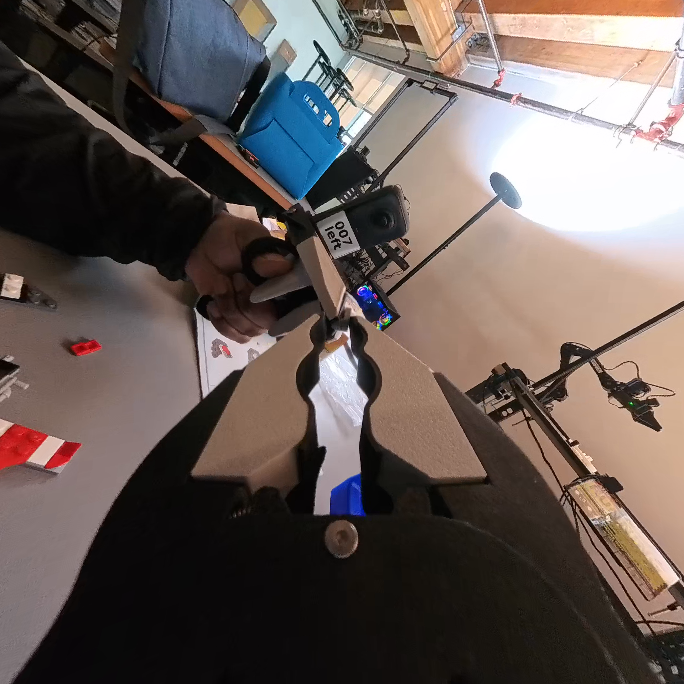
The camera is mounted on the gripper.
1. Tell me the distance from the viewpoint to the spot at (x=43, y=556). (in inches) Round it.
Approx. 5 in.
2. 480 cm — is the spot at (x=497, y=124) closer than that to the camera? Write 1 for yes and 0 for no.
1
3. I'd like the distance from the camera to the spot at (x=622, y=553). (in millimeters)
Approx. 898 mm.
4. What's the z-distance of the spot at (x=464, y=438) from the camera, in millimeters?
Approx. 74 mm.
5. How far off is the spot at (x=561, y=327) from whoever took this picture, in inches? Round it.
Approx. 90 in.
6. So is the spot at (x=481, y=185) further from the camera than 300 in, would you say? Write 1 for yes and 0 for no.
0
